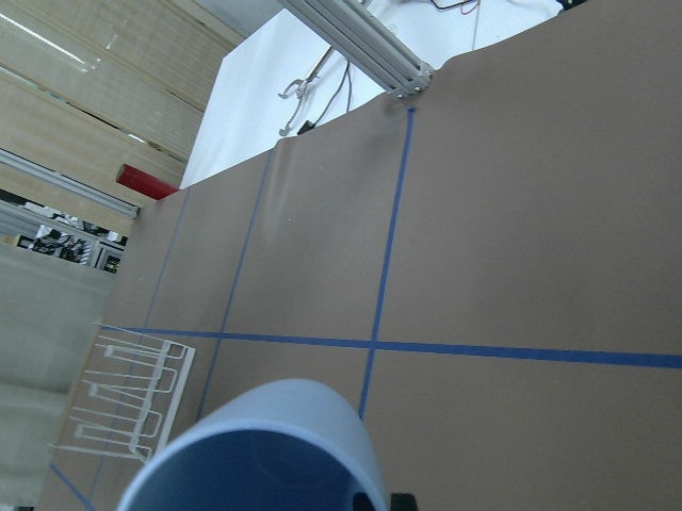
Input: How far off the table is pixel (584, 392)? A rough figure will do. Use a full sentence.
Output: Pixel (584, 392) is 0 centimeters above the table.
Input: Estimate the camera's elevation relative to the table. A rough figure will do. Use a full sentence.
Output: The lens's height over the table is 43 centimeters.
